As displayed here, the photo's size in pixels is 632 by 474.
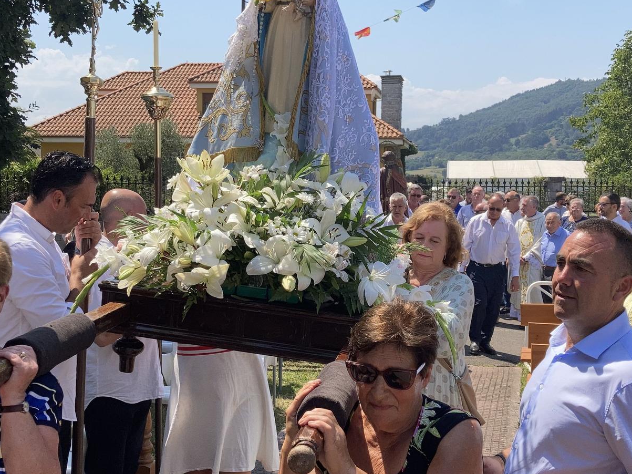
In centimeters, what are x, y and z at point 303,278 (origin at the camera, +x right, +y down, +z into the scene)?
(-4, 12, 245)

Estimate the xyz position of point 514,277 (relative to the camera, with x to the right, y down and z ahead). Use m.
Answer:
(2.87, 0.58, 11.78)

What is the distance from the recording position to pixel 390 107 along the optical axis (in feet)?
133

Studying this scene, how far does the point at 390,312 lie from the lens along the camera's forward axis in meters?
2.17

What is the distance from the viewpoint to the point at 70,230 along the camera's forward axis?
4162mm

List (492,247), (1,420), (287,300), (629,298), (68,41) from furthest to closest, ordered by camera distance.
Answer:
(68,41)
(492,247)
(629,298)
(287,300)
(1,420)

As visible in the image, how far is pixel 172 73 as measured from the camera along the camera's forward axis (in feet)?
138

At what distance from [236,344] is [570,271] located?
3.67 feet

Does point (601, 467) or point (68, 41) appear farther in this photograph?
point (68, 41)

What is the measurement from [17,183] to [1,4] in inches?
350

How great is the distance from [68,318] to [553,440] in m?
1.50

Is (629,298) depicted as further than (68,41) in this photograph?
No

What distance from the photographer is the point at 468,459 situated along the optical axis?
2.18 metres

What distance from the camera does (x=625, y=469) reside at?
2422mm

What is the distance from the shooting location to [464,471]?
2165 mm

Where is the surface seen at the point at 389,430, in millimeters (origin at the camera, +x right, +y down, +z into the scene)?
(199, 530, 2218)

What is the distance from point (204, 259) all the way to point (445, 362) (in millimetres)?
1421

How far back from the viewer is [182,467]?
4.11 m

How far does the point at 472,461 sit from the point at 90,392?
2.93m

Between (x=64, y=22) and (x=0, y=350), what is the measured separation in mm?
13666

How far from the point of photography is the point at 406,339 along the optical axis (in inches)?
83.2

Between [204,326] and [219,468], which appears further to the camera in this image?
[219,468]

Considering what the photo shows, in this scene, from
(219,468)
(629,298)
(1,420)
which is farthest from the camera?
(629,298)
